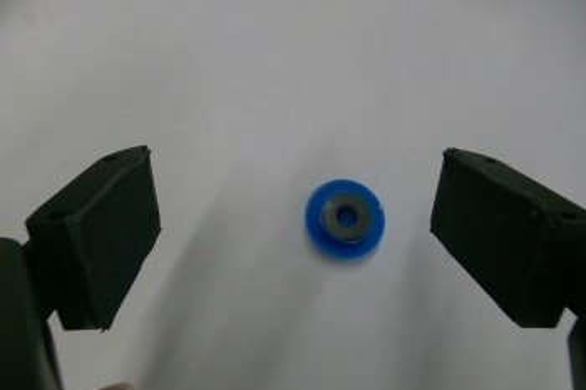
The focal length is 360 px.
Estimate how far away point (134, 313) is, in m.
0.122
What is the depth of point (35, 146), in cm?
13.7
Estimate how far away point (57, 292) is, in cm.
7.2
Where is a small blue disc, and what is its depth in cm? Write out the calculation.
Location: (344, 216)
Opposite edges: (316, 190), (374, 248)
Apparent span = √((374 − 316)² + (248 − 190)²) = 82 px
Real span ≈ 2.9 cm
Depth = focal length × real span / apparent span = 360 × 2.9 / 82 = 12.7 cm
